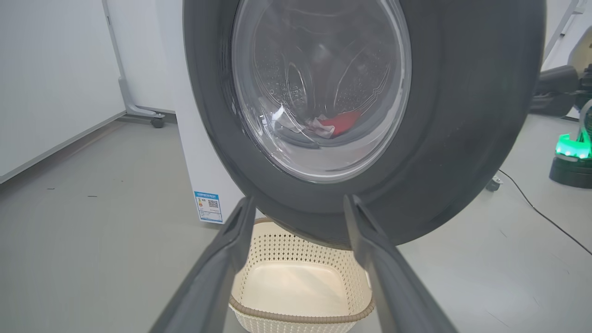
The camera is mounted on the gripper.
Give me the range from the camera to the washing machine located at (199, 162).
18 inches.
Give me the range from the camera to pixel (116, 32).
33 inches.
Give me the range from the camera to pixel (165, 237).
22 inches.
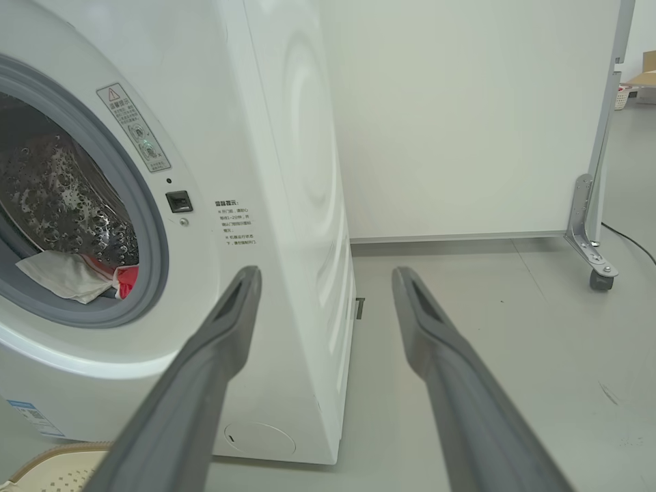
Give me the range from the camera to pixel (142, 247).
13 inches.
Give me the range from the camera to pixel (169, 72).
10 inches.
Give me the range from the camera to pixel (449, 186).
33 inches.
